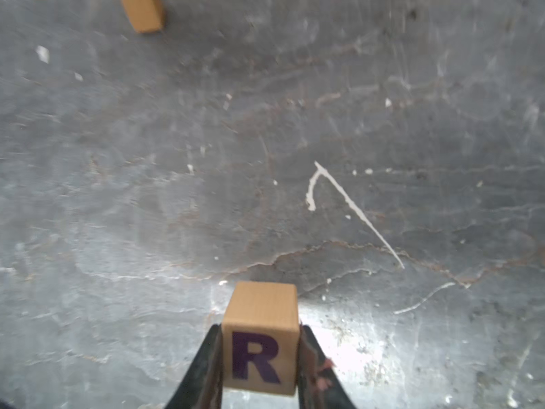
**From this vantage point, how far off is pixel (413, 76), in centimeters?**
Approximately 11.8 cm.

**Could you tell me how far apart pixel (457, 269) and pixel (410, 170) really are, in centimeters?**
Roughly 5.2 cm.

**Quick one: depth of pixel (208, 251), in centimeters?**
I'd say 13.7 cm.

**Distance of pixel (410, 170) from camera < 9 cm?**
No.

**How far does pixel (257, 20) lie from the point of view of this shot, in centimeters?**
Pixel (257, 20) sits about 12.9 cm away.

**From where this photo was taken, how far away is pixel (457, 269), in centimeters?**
The depth is 11.8 cm.

